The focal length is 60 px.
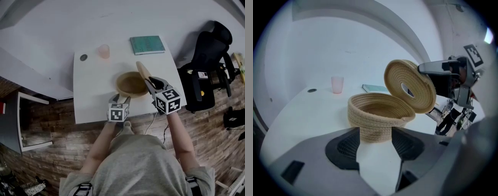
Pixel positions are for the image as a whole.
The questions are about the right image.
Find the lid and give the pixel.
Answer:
(410,91)

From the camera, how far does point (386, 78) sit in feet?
0.787

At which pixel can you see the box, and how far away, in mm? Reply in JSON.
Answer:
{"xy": [379, 111], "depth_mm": 249}

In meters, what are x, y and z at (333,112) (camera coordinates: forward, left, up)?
(0.193, 0.169, -0.055)

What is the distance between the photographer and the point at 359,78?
495mm

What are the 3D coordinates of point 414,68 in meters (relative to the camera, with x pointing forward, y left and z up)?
(0.125, -0.097, 0.076)

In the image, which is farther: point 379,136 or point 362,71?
point 362,71

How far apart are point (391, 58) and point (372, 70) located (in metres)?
0.260

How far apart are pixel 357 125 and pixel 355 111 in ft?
0.124

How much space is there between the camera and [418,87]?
156 millimetres

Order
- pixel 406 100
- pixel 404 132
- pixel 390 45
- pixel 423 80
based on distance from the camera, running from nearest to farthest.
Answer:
pixel 404 132 → pixel 423 80 → pixel 406 100 → pixel 390 45

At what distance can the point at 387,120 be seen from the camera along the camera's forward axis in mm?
107

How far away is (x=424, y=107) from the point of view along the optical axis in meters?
0.170

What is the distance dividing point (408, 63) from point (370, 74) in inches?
17.39

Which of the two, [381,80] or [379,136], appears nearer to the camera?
[379,136]

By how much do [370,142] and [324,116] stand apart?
0.181m

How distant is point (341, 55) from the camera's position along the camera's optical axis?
337 millimetres

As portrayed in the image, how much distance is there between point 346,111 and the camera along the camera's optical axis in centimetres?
22.0

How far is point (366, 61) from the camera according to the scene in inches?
17.74
